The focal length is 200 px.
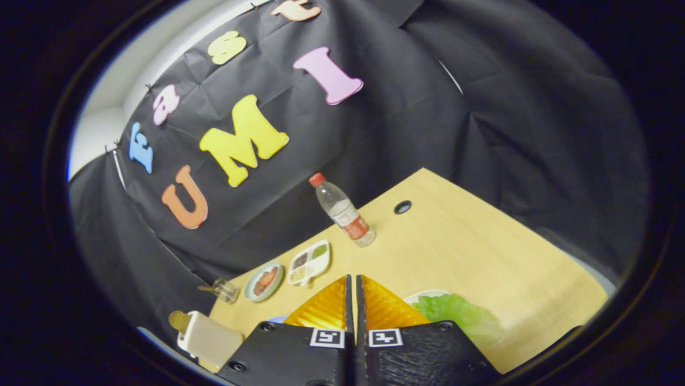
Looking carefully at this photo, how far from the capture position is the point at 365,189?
0.81m

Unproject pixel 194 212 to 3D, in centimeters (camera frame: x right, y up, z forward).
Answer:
(-77.5, -11.6, 79.5)

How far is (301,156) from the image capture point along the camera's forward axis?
0.75m

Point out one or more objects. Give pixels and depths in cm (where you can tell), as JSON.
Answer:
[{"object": "small glass", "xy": [226, 290]}, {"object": "clear plastic bottle", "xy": [344, 211]}, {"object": "white divided dish", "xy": [310, 262], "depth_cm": 52.6}, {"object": "wooden bench", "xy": [483, 253], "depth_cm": 23.5}, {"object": "leafy greens", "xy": [462, 315], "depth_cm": 15.9}]

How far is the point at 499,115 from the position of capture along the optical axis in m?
0.49

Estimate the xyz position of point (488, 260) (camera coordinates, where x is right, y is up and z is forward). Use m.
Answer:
(0.217, -0.121, 0.216)

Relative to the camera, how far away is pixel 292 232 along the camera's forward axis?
85.1 cm

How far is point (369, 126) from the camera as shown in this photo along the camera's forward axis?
719 millimetres

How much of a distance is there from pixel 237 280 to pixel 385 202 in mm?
821

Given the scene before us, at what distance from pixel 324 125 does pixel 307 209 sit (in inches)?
15.69

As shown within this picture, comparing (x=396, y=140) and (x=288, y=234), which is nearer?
(x=396, y=140)

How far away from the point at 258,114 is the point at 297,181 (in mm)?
366

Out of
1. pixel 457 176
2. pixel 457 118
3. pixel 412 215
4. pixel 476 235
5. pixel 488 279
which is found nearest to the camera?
pixel 488 279

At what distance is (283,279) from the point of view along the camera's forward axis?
0.56 m

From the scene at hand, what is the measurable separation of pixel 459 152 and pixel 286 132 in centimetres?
74.3

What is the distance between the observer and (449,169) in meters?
0.77

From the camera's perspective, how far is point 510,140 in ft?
1.71

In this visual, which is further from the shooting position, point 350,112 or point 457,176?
point 457,176
